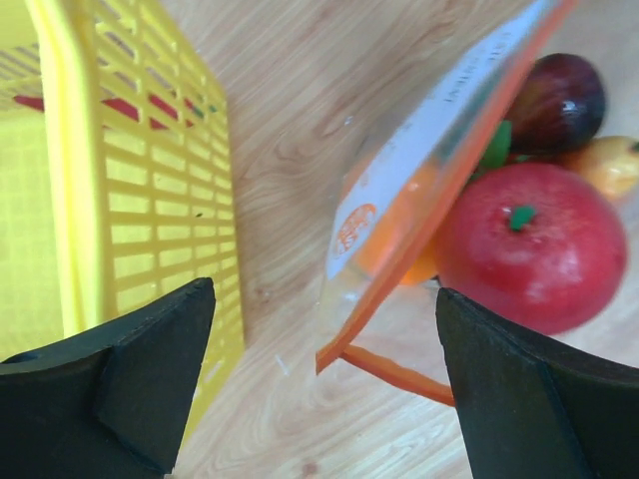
- What's the 3D distance point column 283, row 262 to point column 361, row 435?
Options: 31.7 centimeters | 17.7 centimeters
- 17.7 centimeters
- Find the distance between point column 334, row 369 and the camera.
Options: 16.6 centimeters | 3.5 centimeters | 7.6 centimeters | 36.4 centimeters
- 36.4 centimeters
- Figure out whether point column 469, row 213 or point column 361, row 435 is nearer the camera.
Options: point column 361, row 435 | point column 469, row 213
- point column 469, row 213
- How distant is point column 313, row 345 from point column 195, row 459?
Options: 17.5 centimeters | 11.4 centimeters
- 17.5 centimeters
